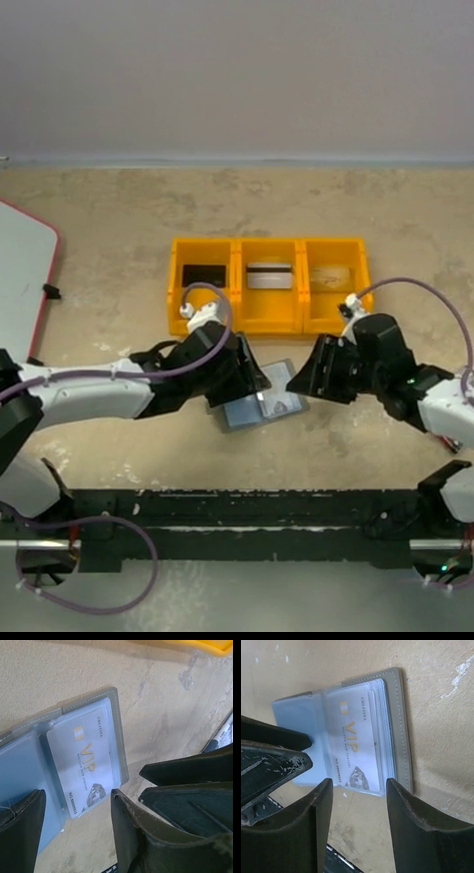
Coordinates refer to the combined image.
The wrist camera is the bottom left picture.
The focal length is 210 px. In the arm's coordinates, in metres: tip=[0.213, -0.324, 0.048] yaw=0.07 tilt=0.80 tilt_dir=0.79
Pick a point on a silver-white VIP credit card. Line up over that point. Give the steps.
Silver-white VIP credit card: pixel (86, 761)
Where the gripper would land: (59, 781)
Gap right in the image ≈ 0.027 m
Gap up in the image ≈ 0.011 m
Image right, in the arm's axes = (cos(yaw), sin(yaw)) = (cos(0.07), sin(0.07)) = (0.998, 0.070)
Image up, in the arm's axes = (-sin(yaw), cos(yaw)) = (-0.070, 0.998)
Move = gap right × image right + gap up × image up = 0.027 × (0.998, 0.070) + 0.011 × (-0.070, 0.998) = (0.026, 0.013) m
New position = tip + move = (0.213, -0.324) + (0.026, 0.013) = (0.239, -0.311) m
Length of the move = √(0.026² + 0.013²) = 0.029 m
Lined up already (within 0.02 m)? 0.029 ≥ 0.02, so no
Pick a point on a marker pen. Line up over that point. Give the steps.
Marker pen: pixel (226, 727)
Where the gripper would land: (59, 781)
Gap right in the image ≈ 0.330 m
Gap up in the image ≈ 0.007 m
Image right, in the arm's axes = (cos(yaw), sin(yaw)) = (cos(0.07), sin(0.07)) = (0.998, 0.070)
Image up, in the arm's axes = (-sin(yaw), cos(yaw)) = (-0.070, 0.998)
Move = gap right × image right + gap up × image up = 0.330 × (0.998, 0.070) + 0.007 × (-0.070, 0.998) = (0.329, 0.030) m
New position = tip + move = (0.213, -0.324) + (0.329, 0.030) = (0.542, -0.294) m
Length of the move = √(0.329² + 0.030²) = 0.330 m
Lined up already (within 0.02 m)? 0.330 ≥ 0.02, so no
